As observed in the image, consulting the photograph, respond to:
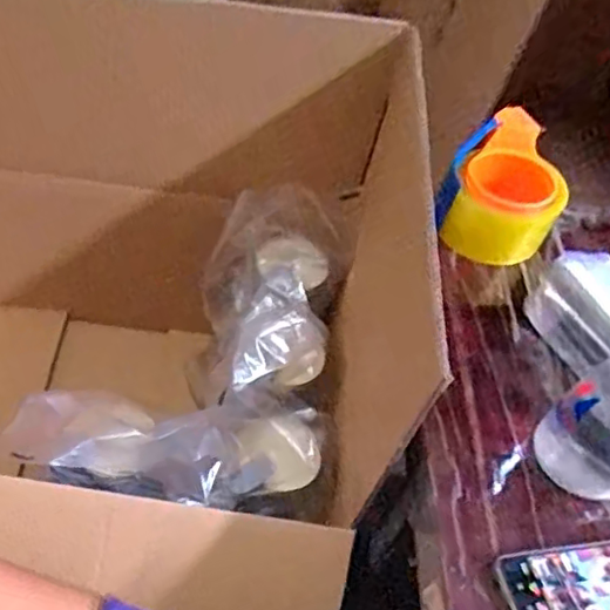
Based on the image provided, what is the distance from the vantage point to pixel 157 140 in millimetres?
1005

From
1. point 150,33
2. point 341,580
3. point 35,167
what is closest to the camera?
point 341,580

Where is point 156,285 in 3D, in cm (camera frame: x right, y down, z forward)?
(-24.1, -3.0, 108.6)

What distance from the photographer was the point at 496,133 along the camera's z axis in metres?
0.740

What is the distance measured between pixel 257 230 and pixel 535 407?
39.9 centimetres

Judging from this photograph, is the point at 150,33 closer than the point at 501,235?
No

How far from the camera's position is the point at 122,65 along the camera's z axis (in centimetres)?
89.1

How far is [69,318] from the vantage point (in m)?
1.115

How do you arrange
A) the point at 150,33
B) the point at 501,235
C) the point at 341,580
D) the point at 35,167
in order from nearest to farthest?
the point at 341,580
the point at 501,235
the point at 150,33
the point at 35,167

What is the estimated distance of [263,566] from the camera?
0.593m

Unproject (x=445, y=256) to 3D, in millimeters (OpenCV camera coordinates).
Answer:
(121, -38, 680)

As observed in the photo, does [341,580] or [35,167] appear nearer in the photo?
[341,580]

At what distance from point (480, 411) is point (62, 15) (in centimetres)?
63.1

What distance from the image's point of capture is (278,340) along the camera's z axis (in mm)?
721

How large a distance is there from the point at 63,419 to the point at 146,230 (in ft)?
1.378

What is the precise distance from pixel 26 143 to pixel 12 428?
46.6 cm

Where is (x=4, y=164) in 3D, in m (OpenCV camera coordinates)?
(-0.434, -0.201, 0.964)

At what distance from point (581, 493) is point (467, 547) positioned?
0.358 ft

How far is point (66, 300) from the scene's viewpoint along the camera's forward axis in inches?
43.13

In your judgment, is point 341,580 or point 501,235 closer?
point 341,580

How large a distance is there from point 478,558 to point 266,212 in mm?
480

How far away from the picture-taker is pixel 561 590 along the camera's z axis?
1.533ft

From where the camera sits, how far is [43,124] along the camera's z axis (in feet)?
3.073
